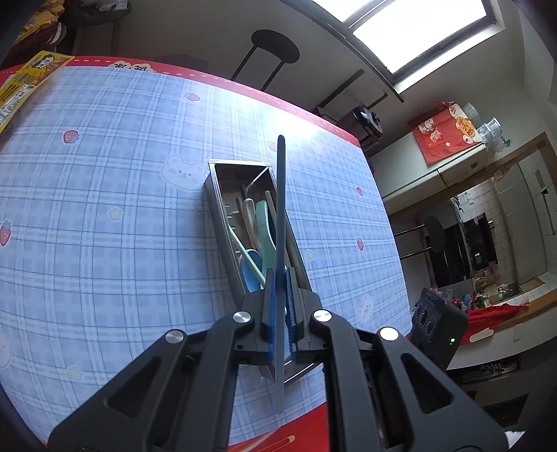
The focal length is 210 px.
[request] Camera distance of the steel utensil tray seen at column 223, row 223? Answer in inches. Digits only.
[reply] 9.0
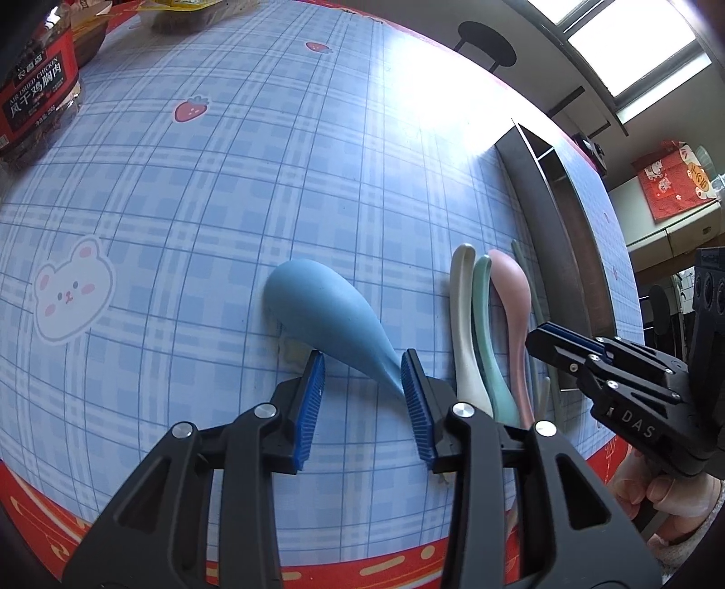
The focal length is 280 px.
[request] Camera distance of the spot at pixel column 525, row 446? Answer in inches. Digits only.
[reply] 2.5
